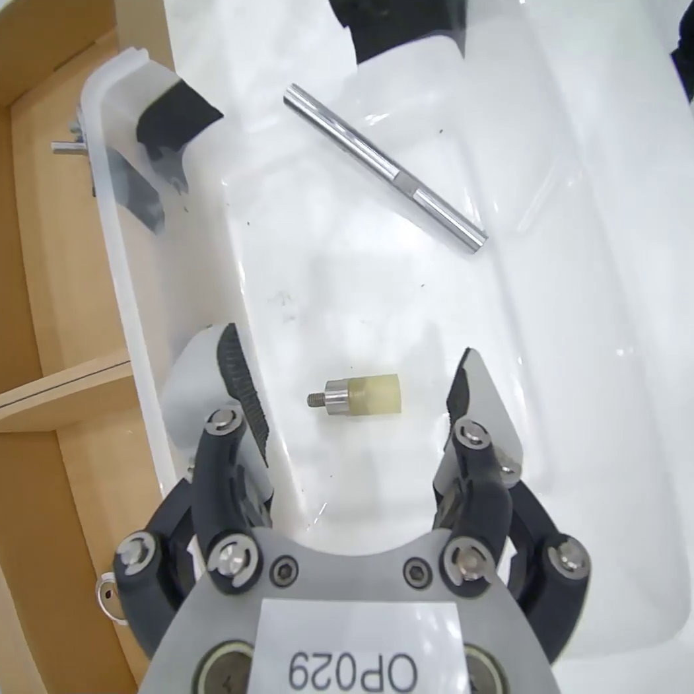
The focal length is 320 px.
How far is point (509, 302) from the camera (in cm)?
19.6
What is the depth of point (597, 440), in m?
0.187
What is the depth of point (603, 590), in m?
0.185
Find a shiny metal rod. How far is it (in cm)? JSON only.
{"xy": [304, 104], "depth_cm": 20.3}
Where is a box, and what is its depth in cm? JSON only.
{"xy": [51, 477], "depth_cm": 26.2}
